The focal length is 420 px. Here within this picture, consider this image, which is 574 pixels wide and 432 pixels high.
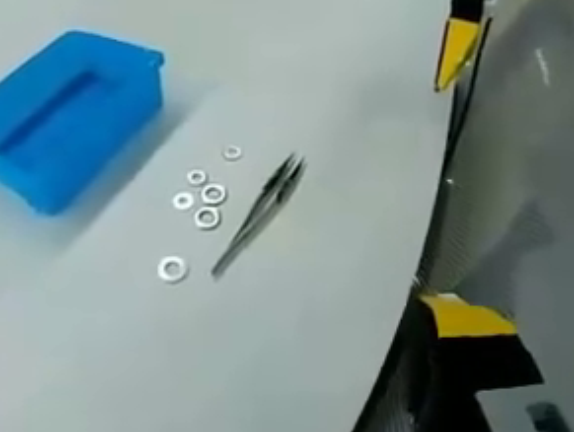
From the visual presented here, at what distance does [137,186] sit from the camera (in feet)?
1.002

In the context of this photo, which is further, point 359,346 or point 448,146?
point 448,146

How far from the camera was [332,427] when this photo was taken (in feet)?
0.721

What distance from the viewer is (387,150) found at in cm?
35.1

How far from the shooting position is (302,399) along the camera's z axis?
0.228 meters

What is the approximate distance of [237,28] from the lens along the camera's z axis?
45.0cm

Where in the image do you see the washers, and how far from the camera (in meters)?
(204, 198), 0.305 meters

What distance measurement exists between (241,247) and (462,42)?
200mm

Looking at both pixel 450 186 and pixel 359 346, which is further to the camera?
pixel 450 186

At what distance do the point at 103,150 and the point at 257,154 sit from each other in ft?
0.409

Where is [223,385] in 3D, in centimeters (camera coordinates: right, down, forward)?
(-3.1, 10.1, 22.8)

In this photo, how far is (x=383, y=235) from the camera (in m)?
0.300

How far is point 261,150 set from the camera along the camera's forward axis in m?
0.339

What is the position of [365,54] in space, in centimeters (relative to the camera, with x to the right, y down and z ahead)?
(9.4, -17.4, 43.6)

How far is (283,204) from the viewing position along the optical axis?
310 millimetres

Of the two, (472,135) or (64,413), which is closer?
(64,413)

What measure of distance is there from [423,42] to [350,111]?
0.179m

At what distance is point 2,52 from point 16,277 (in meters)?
0.332
